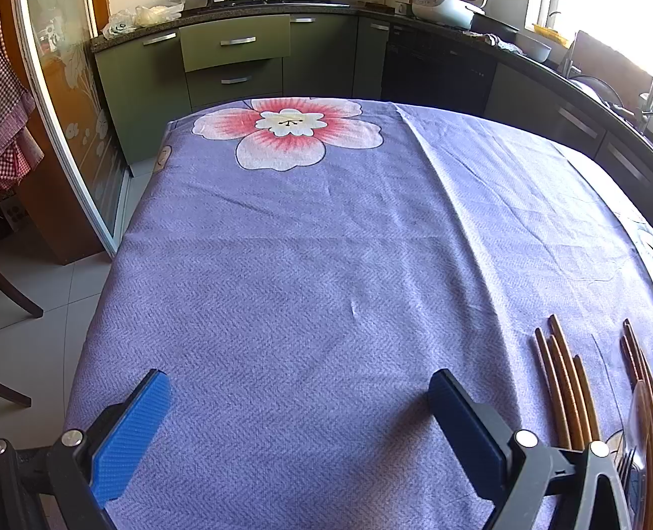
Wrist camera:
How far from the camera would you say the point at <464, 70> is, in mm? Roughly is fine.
817 millimetres
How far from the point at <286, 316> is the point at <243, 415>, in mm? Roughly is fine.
46 millimetres
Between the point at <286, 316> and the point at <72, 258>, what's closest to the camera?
The point at <286, 316>
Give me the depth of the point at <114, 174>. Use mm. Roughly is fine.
1154 millimetres
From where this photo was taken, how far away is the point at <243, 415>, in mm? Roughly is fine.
101 millimetres
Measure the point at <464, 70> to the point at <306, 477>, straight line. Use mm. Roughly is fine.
1145 millimetres
